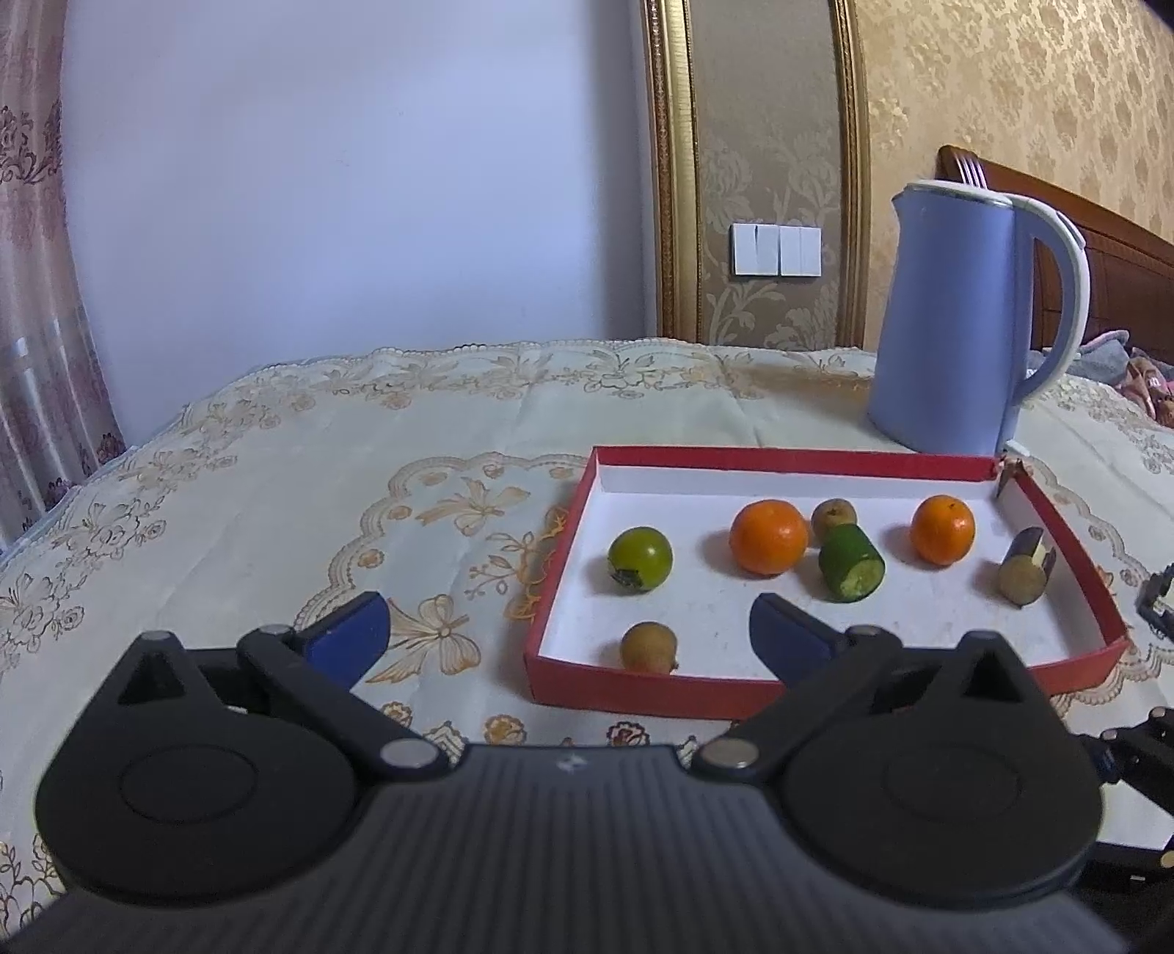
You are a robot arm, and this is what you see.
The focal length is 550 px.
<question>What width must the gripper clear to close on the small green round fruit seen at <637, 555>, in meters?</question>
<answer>Approximately 0.034 m.</answer>
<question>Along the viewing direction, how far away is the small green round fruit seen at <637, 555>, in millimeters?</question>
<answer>Approximately 279 mm.</answer>
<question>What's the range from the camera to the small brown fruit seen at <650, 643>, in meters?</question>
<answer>Approximately 0.230 m.</answer>
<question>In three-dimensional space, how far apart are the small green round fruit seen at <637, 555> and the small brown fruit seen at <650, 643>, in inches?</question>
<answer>Approximately 2.3 in.</answer>
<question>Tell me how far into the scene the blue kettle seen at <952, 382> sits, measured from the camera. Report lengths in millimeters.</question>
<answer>Approximately 370 mm.</answer>
